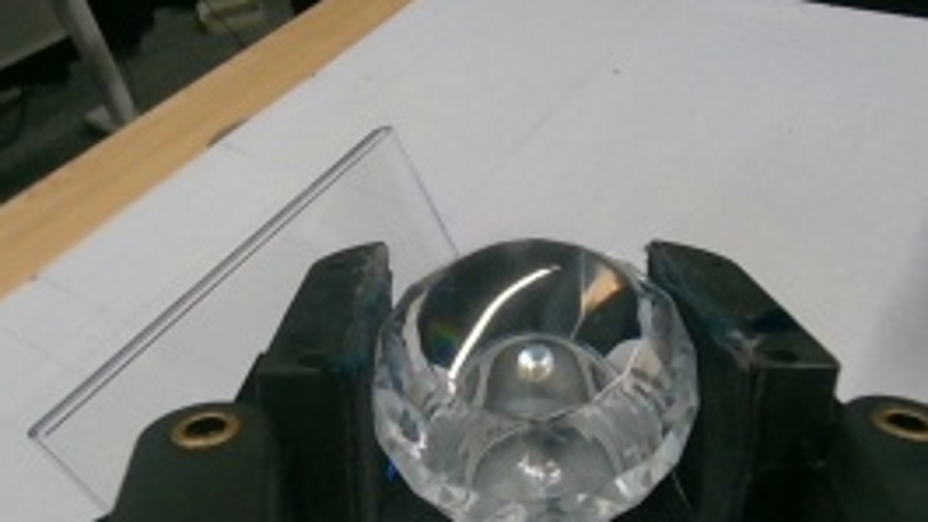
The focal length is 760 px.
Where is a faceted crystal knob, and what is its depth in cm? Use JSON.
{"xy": [534, 383], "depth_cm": 8.6}
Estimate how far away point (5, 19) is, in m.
1.466
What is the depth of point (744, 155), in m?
0.370
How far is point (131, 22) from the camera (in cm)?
201.1
